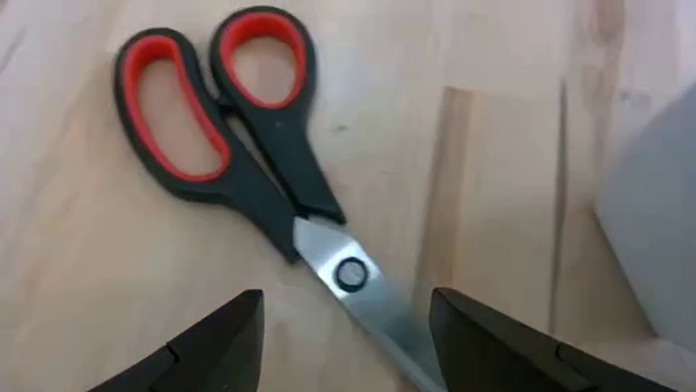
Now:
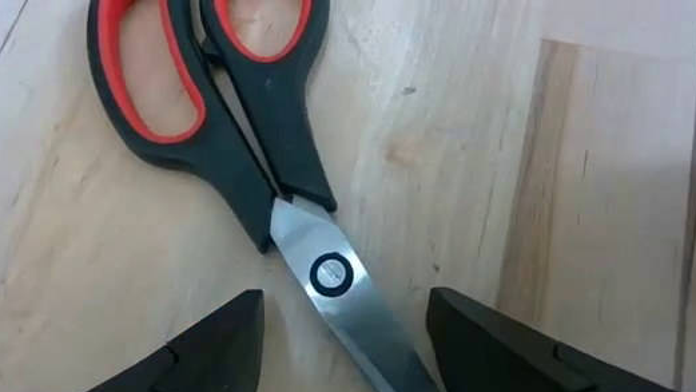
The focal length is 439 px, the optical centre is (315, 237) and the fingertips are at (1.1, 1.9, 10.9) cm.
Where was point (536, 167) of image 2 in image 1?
[442, 191]
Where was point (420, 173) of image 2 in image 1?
[351, 194]
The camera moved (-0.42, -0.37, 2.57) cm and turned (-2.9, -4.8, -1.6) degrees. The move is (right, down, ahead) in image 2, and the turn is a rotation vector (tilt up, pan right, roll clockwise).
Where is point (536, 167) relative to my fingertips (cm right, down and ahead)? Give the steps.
Same point in image 1: (442, 191)
Lens distortion: small
Without the rotation = (442, 191) rotated by (2.9, 4.8, 1.6) degrees = (486, 171)
Shift in x = 486 − 536 = -50 px
Pixels from centre = 486 − 315 = 171 px
Depth = (focal length × move right − pixels from centre × move ahead) ÷ shift = (439 × (-0.42) − 171 × 2.57) ÷ (-50) = (-184.38 − 439.47) ÷ (-50) = -623.85 ÷ (-50) = 12.5 cm
Right of the camera = (x − centre x) × depth ÷ focal length = (536 − 315) × 12.5 ÷ 439 = 6.3 cm
Down from the camera = (y − centre y) × depth ÷ focal length = (167 − 237) × 12.5 ÷ 439 = -2.0 cm
Offset = (right, down, depth) − fingertips = (6.3, -2.0, 12.5) − (1.1, 1.9, 10.9) = (5.2, -3.9, 1.6) cm
Between the fingers? no
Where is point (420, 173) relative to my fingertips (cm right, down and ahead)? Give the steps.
Same point in image 1: (351, 194)
Lens distortion: small
Without the rotation = (351, 194) rotated by (2.9, 4.8, 1.6) degrees = (390, 172)
Shift in x = 390 − 420 = -30 px
Pixels from centre = 390 − 315 = 75 px
Depth = (focal length × move right − pixels from centre × move ahead) ÷ shift = (439 × (-0.42) − 75 × 2.57) ÷ (-30) = (-184.38 − 192.75) ÷ (-30) = -377.13 ÷ (-30) = 12.6 cm
Right of the camera = (x − centre x) × depth ÷ focal length = (420 − 315) × 12.6 ÷ 439 = 3.0 cm
Down from the camera = (y − centre y) × depth ÷ focal length = (173 − 237) × 12.6 ÷ 439 = -1.8 cm
Offset = (right, down, depth) − fingertips = (3.0, -1.8, 12.6) − (1.1, 1.9, 10.9) = (1.9, -3.7, 1.7) cm
Between the fingers? no
